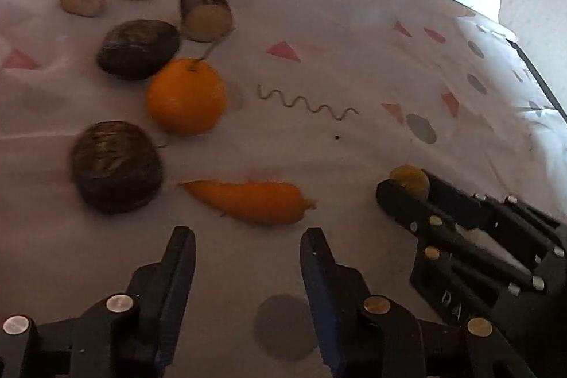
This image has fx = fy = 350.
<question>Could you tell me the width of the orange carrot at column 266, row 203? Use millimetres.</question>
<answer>18 millimetres</answer>
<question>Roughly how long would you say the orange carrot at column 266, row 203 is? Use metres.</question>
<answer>0.055 metres</answer>
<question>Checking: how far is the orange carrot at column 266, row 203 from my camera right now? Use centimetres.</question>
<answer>16.0 centimetres</answer>
